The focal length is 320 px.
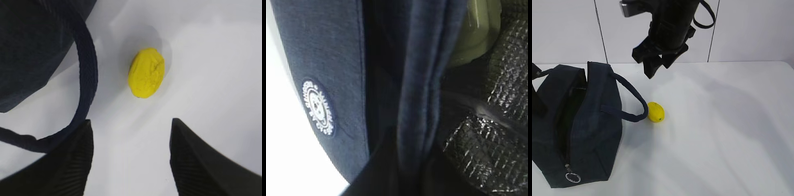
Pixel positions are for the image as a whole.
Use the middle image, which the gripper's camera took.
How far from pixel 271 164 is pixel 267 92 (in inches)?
2.46

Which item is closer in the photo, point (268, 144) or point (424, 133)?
point (424, 133)

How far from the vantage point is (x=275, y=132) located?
261 mm

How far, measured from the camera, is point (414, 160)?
9.7 centimetres

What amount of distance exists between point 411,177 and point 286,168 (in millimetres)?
206

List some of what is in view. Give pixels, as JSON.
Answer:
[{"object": "pale green lunch box", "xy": [477, 28]}]

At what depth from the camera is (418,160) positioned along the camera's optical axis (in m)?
0.09

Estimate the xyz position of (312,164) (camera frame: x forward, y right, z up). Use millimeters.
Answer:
(286, -72, -56)

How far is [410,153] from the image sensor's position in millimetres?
95

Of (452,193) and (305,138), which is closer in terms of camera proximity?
(452,193)

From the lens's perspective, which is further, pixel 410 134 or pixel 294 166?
pixel 294 166

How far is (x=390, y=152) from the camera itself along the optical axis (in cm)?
9.8

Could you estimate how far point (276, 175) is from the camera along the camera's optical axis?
0.28m

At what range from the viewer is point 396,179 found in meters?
0.09

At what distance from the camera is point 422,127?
0.09 metres

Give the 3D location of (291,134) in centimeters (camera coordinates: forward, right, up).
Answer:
(26.8, -8.4, -2.9)

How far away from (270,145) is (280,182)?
3.6 centimetres

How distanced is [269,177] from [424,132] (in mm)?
219
